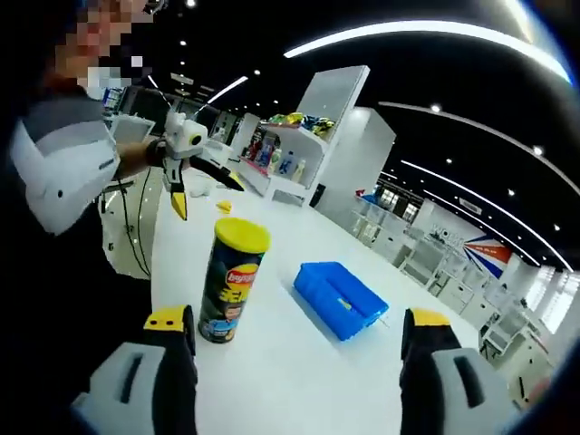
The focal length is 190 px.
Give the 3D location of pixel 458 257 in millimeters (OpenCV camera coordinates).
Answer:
(1884, 472, 1664)

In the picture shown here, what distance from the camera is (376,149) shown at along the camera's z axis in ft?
10.88

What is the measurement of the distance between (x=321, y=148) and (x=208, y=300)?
1326 millimetres

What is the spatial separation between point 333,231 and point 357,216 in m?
1.83

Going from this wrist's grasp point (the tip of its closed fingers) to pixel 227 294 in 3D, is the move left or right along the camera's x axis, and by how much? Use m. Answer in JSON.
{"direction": "left", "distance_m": 0.103}

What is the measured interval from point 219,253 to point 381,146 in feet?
12.82

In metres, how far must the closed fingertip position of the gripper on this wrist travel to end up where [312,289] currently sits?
0.36

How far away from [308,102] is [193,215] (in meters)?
1.62

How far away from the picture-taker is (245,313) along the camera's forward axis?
351 millimetres

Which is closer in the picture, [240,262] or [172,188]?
[240,262]

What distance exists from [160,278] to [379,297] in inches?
21.83

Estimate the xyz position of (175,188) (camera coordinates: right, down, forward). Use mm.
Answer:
(-218, -51, 282)

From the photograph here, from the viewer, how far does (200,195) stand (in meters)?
0.82

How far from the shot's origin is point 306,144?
4.730ft

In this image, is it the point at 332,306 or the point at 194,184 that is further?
the point at 194,184

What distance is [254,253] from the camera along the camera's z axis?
20.4cm

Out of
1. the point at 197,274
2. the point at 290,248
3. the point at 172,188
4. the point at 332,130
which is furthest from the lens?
the point at 332,130

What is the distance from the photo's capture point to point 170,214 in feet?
1.80

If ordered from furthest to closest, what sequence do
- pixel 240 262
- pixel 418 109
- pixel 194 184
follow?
pixel 418 109, pixel 194 184, pixel 240 262

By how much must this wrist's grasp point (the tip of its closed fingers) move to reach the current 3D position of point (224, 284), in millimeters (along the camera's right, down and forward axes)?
(-103, 24, 81)

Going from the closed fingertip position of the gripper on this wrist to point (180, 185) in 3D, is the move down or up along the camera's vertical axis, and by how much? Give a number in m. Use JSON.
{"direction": "up", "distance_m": 0.114}

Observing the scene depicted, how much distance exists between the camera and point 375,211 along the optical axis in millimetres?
2739

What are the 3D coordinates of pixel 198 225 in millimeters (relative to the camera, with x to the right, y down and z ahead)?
(-344, 23, 582)

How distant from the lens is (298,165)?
1440mm

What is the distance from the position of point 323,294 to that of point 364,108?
348.8 centimetres

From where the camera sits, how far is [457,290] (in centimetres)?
158.6

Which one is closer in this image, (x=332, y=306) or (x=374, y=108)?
(x=332, y=306)
